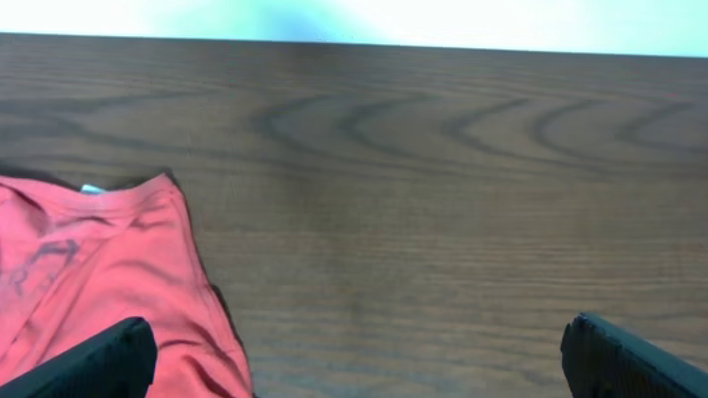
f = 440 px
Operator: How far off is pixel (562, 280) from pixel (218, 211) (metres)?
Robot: 0.332 m.
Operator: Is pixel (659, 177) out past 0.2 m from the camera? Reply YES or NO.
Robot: YES.
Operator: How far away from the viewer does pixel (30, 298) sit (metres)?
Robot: 0.360 m.
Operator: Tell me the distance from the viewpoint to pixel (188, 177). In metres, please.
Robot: 0.414 m.
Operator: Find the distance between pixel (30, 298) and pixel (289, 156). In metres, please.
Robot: 0.247 m.
